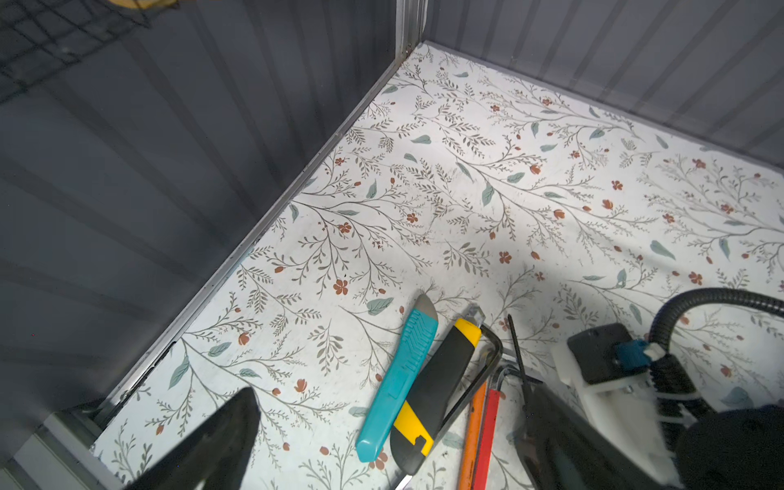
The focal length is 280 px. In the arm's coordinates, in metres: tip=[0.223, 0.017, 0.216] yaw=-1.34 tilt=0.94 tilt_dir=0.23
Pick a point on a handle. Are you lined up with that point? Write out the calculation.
Handle: at (420, 419)
Spot straight below the gripper: (389, 399)
Gap right in the image ~ 0.029 m
Gap up in the image ~ -0.015 m
Image right, in the arm's axes = (cos(yaw), sin(yaw)) = (cos(-1.34), sin(-1.34)) = (0.229, -0.973)
Image up, in the arm's axes = (-sin(yaw), cos(yaw)) = (0.973, 0.229)
Move = gap right * image right + gap up * image up = 0.029 * (0.229, -0.973) + (-0.015) * (0.973, 0.229) = (-0.008, -0.032) m
New position = tip + move = (0.223, 0.017) + (-0.008, -0.032) = (0.215, -0.015) m
Length of the move = sqrt((-0.008)**2 + (-0.032)**2) = 0.033 m
Lined up (within 0.02 m)? 0.033 >= 0.02, so no
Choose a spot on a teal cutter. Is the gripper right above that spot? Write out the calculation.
Teal cutter: at (420, 327)
Spot straight below the gripper: (389, 399)
Gap right in the image ~ 0.035 m
Gap up in the image ~ 0.064 m
Image right, in the arm's axes = (cos(yaw), sin(yaw)) = (cos(-1.34), sin(-1.34)) = (0.229, -0.973)
Image up, in the arm's axes = (-sin(yaw), cos(yaw)) = (0.973, 0.229)
Move = gap right * image right + gap up * image up = 0.035 * (0.229, -0.973) + 0.064 * (0.973, 0.229) = (0.070, -0.019) m
New position = tip + move = (0.223, 0.017) + (0.070, -0.019) = (0.293, -0.002) m
Length of the move = sqrt(0.070**2 + (-0.019)**2) = 0.073 m
Lined up (within 0.02 m)? 0.073 >= 0.02, so no
